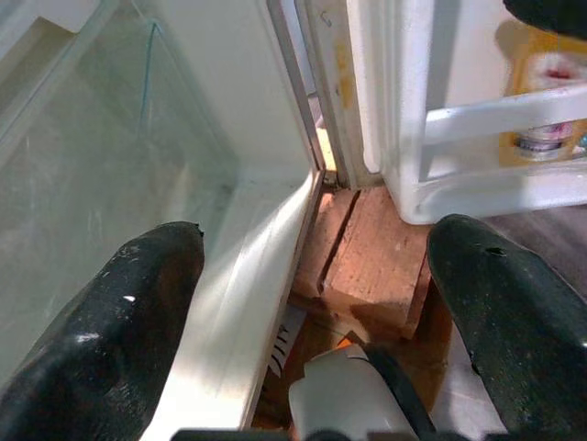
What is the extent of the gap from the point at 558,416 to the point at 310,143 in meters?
0.315

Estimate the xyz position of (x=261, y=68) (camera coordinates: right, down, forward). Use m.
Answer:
(-0.024, -0.116, 0.281)

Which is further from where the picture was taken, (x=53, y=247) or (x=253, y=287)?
(x=253, y=287)

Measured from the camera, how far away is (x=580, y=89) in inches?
8.36

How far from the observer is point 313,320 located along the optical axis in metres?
0.569

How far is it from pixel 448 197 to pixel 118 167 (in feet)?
0.831

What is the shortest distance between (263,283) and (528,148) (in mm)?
244

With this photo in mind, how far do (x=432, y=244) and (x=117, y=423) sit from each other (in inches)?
3.26

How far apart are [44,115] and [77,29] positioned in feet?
0.169

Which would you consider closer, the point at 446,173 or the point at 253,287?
the point at 446,173

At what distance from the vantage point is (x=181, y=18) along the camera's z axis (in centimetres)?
25.4

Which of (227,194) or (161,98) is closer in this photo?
(161,98)

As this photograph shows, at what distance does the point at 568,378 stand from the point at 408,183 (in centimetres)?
23.7

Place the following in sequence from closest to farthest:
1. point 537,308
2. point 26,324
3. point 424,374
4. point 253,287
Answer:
point 537,308 → point 26,324 → point 253,287 → point 424,374

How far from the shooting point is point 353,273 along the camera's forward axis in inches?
15.83

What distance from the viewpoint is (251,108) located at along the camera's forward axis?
1.061 ft

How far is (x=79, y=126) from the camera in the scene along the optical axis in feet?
0.757

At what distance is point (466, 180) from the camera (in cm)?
27.5

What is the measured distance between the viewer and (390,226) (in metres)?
0.414

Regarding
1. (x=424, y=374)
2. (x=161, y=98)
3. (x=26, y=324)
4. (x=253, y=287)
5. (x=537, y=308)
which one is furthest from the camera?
(x=424, y=374)

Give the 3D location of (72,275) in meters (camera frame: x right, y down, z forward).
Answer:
(-0.153, 0.037, 0.255)

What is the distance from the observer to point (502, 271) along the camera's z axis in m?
0.070

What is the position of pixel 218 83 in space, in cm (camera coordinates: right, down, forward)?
(-6.2, -11.3, 30.4)
